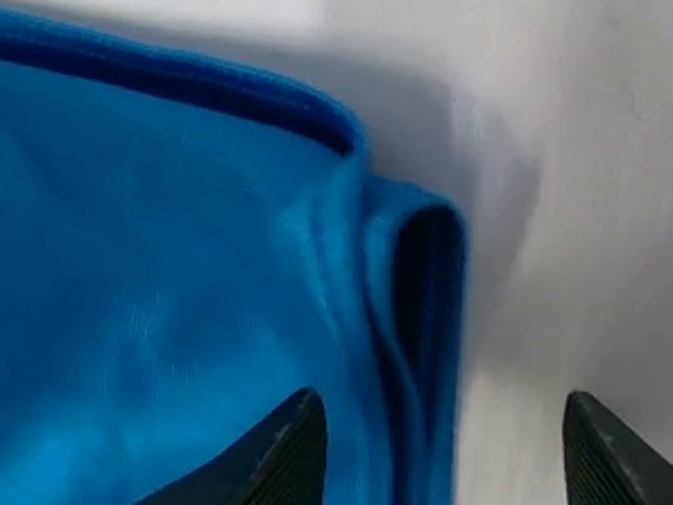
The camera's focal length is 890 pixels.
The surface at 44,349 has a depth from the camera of 8.5 inches.
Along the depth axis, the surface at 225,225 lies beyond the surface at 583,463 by 2.1 inches.
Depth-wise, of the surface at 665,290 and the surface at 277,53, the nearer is the surface at 665,290.
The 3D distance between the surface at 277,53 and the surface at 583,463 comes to 3.6 inches.
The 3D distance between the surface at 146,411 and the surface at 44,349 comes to 1.2 inches.
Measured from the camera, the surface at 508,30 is 5.5 inches away.
